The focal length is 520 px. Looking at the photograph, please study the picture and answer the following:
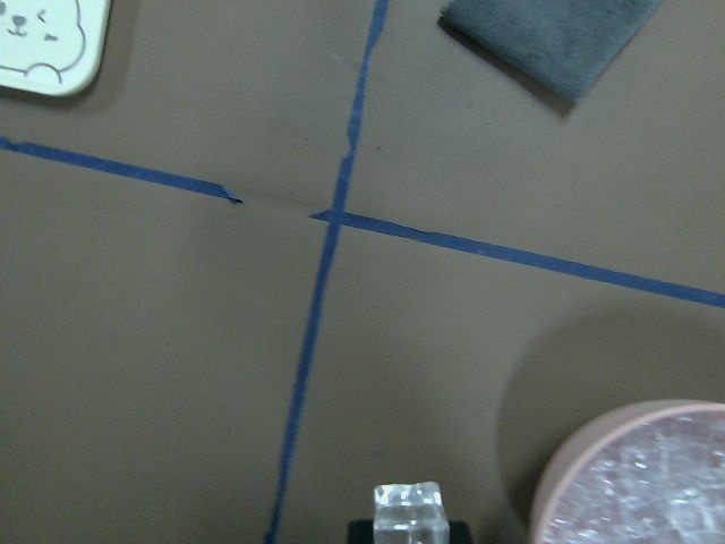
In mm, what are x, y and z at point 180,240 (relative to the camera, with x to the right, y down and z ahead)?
(-142, -23, 407)

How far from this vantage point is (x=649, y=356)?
38.7cm

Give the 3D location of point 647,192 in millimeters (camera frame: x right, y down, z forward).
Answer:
(207, -57, 382)

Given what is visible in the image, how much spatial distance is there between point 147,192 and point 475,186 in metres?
0.251

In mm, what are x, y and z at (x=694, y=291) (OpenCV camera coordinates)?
(242, 16, 383)

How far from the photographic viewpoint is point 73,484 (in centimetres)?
42.2

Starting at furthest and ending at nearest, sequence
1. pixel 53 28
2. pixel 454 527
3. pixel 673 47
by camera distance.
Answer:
pixel 53 28, pixel 673 47, pixel 454 527

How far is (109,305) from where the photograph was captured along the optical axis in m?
0.413

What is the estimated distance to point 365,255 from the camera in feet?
1.305

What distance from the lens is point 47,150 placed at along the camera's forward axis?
411 mm

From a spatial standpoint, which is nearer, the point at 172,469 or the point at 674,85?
the point at 674,85

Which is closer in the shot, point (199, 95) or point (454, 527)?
point (454, 527)

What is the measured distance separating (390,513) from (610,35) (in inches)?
13.89

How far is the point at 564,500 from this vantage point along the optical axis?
1.125 feet

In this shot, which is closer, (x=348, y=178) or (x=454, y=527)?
(x=454, y=527)

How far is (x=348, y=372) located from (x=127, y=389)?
17.7 cm

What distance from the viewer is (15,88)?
1.345ft

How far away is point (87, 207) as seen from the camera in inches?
16.17

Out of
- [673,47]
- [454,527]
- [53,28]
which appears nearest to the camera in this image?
[454,527]

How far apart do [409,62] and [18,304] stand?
361 mm

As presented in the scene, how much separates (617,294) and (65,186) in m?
0.431

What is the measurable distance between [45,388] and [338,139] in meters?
0.306

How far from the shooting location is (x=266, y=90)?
397 mm
